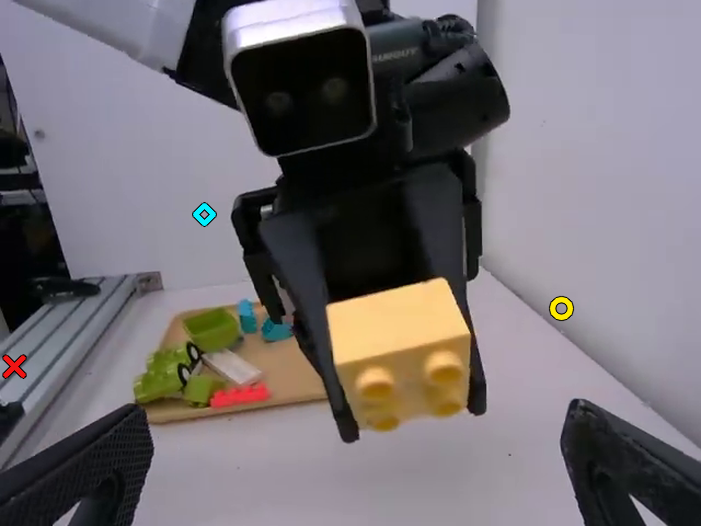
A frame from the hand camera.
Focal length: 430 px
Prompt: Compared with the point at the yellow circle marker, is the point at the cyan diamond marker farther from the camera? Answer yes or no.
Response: Yes

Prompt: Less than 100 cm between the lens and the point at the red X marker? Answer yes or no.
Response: Yes

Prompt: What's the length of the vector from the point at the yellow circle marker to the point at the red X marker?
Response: Roughly 75.5 cm.

